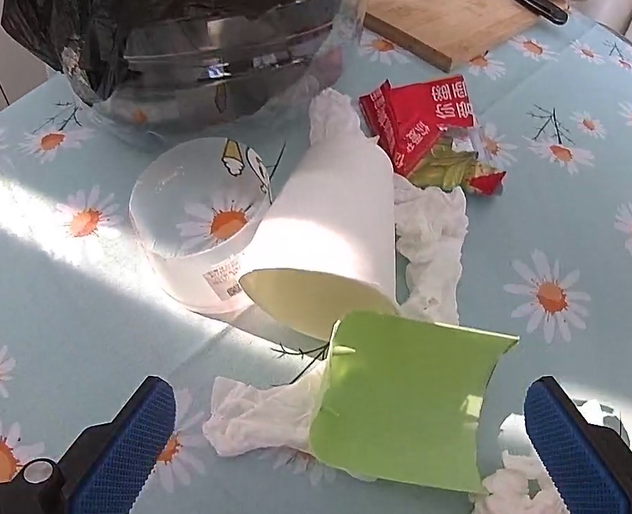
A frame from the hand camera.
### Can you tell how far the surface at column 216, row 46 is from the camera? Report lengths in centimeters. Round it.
20 centimeters.

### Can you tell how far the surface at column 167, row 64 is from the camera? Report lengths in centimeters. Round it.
20 centimeters.

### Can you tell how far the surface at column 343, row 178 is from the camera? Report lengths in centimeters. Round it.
20 centimeters.

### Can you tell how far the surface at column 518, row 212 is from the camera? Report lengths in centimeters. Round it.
28 centimeters.

